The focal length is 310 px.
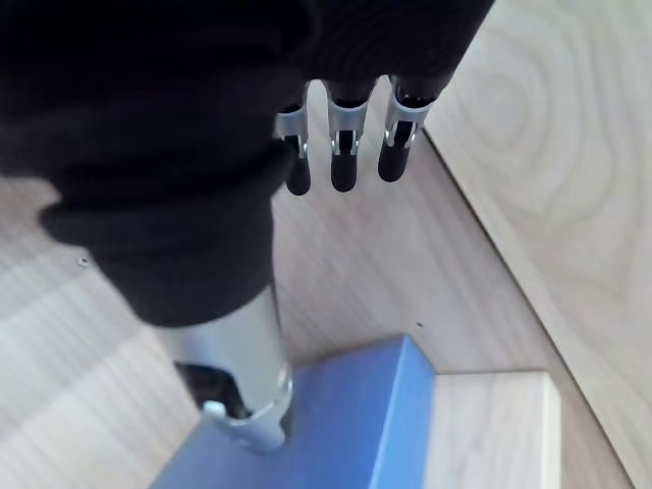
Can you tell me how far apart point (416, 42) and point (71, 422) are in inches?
15.17

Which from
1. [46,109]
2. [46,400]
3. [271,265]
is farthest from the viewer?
[46,400]

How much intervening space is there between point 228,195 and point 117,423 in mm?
360

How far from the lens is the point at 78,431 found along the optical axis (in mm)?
287

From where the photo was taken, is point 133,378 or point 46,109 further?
point 133,378

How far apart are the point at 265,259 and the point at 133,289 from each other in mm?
22

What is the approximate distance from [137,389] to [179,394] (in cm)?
4.2

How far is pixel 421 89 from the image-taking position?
89 millimetres

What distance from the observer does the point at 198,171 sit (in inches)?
1.76

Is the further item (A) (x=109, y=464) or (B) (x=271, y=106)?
(A) (x=109, y=464)

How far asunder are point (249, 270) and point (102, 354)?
31.8 centimetres

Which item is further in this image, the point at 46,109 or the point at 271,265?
the point at 271,265

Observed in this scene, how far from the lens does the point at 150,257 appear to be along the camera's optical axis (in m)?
0.047

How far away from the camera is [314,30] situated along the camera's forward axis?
0.154 ft

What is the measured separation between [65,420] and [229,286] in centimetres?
34.5

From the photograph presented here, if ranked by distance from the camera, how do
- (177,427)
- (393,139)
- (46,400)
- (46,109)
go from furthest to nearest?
(177,427) > (46,400) > (393,139) > (46,109)

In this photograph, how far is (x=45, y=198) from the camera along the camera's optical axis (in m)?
0.254

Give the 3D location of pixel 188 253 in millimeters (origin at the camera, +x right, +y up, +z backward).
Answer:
(-20, 0, -48)

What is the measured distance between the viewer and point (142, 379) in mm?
311

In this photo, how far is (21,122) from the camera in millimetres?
37

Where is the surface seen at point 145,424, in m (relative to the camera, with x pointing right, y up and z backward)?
(-0.177, -0.173, -0.317)

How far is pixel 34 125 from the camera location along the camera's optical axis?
0.038 metres

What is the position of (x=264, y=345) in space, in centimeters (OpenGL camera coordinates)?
(-1.1, -1.8, -6.4)
